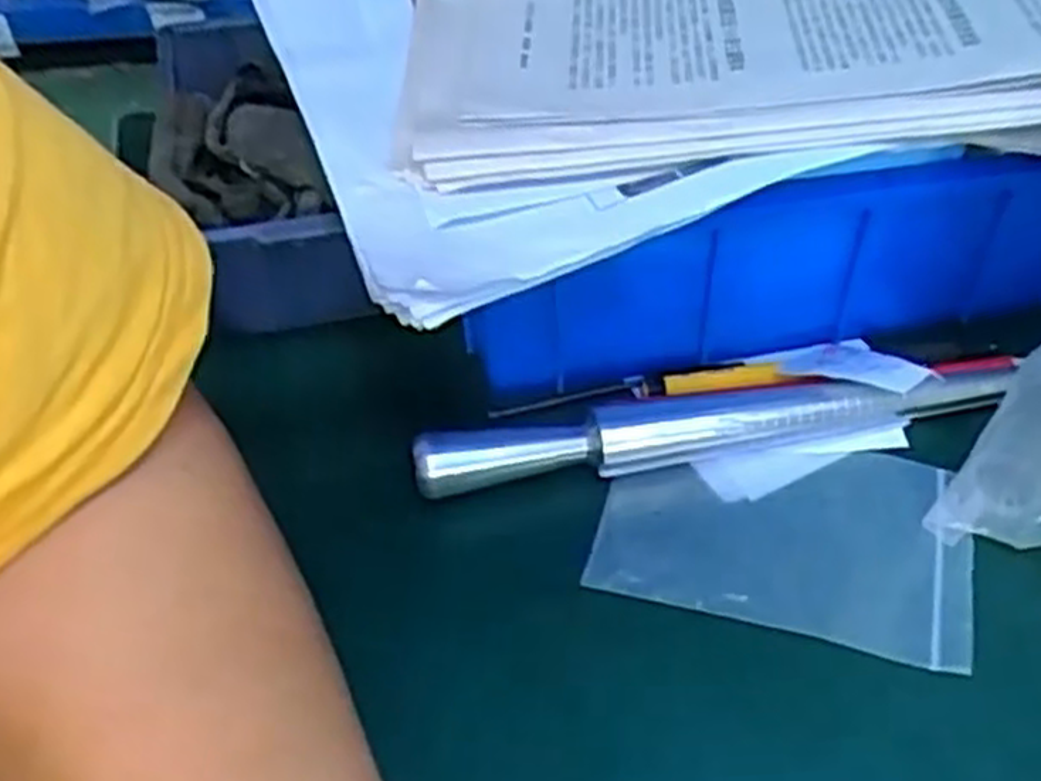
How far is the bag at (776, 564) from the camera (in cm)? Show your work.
Edge pixels: (609, 490), (973, 577)
Physical size ≈ 12.7 cm
Size in the image = √((973 − 609)² + (577 − 490)²) = 374 px
Focal length ≈ 1050 px
Depth = focal length × physical size ÷ size in the image = 1050 × 12.7 ÷ 374 = 35.7 cm
